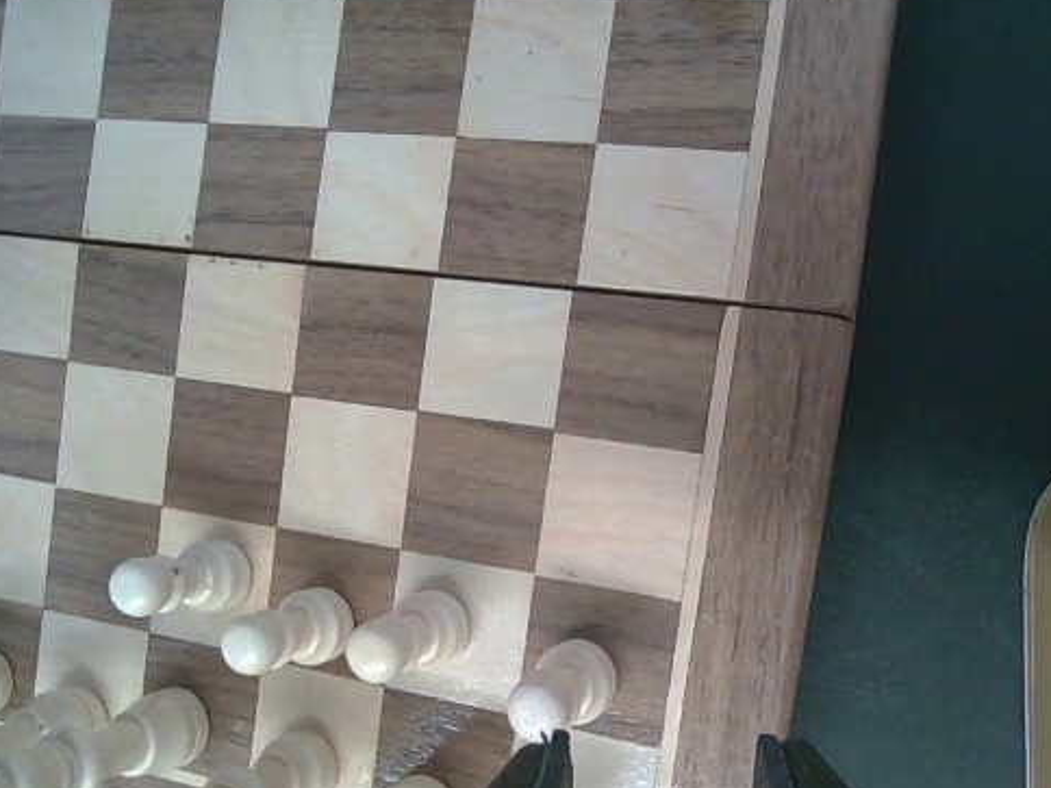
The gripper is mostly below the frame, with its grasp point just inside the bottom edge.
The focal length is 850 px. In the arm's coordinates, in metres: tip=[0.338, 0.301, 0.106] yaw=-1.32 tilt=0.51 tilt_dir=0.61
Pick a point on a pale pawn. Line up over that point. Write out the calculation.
Pale pawn: pixel (422, 630)
Where the gripper would land: (732, 671)
Error right in the image: about -0.059 m
Error up in the image: about 0.008 m
Image right, in the arm's axes = (cos(yaw), sin(yaw)) = (cos(-1.32), sin(-1.32)) = (0.248, -0.969)
Image up, in the arm's axes = (-sin(yaw), cos(yaw)) = (0.969, 0.248)
Move = error right * image right + error up * image up = -0.059 * (0.248, -0.969) + 0.008 * (0.969, 0.248) = (-0.007, 0.059) m
Goal = tip + move = (0.338, 0.301) + (-0.007, 0.059) = (0.331, 0.360) m
Length of the move = sqrt((-0.007)^2 + 0.059^2) = 0.059 m
Lined up already (within 0.02 m)? 0.059 >= 0.02, so no
